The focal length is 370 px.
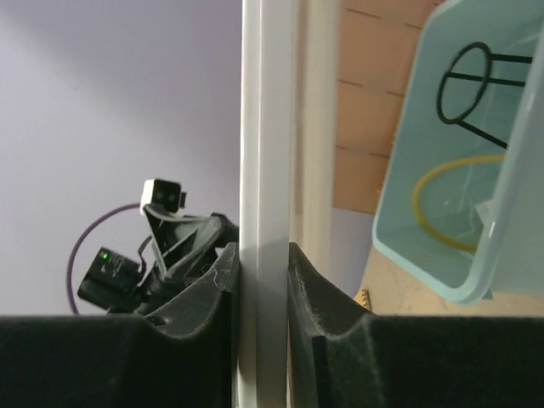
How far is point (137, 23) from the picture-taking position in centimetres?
74.7

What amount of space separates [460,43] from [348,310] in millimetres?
449

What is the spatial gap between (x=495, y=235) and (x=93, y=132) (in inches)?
30.51

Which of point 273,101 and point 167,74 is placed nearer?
point 273,101

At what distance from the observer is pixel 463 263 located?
1.288 feet

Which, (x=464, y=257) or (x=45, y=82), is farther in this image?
(x=45, y=82)

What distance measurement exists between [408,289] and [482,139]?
29.2 centimetres

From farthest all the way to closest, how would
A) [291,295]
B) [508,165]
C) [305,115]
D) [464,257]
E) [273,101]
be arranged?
[464,257]
[508,165]
[305,115]
[273,101]
[291,295]

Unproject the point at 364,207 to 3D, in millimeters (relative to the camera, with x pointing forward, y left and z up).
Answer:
(513, -127, -5)

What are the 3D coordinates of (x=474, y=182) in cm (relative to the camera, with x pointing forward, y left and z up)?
(46.9, -25.7, 2.7)

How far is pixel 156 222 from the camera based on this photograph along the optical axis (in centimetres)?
40.7

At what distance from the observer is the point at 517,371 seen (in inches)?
1.23

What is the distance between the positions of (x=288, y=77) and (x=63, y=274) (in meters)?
0.914

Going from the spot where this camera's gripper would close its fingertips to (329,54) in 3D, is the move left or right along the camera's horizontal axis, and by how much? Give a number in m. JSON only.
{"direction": "right", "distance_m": 0.029}

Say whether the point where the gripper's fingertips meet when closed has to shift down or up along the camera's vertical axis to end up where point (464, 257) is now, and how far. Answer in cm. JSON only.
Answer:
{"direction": "down", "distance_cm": 4.4}

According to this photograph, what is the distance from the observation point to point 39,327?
33 millimetres

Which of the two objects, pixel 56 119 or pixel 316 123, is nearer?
pixel 316 123

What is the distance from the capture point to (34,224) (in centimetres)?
82.4

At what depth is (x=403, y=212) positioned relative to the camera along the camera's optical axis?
1.548 ft

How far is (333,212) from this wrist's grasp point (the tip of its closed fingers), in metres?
0.732

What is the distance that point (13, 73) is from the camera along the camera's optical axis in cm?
75.4

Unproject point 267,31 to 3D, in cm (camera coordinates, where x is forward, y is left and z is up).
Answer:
(11.3, 0.1, 5.3)

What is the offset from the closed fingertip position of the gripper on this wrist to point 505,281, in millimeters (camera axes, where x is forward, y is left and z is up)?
(137, -185, -43)

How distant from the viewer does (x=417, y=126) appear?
0.453 meters

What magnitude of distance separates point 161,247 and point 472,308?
39.7 centimetres

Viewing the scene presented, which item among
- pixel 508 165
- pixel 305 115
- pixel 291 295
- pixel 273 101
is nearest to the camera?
pixel 291 295

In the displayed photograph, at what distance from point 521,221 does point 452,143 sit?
20.5cm
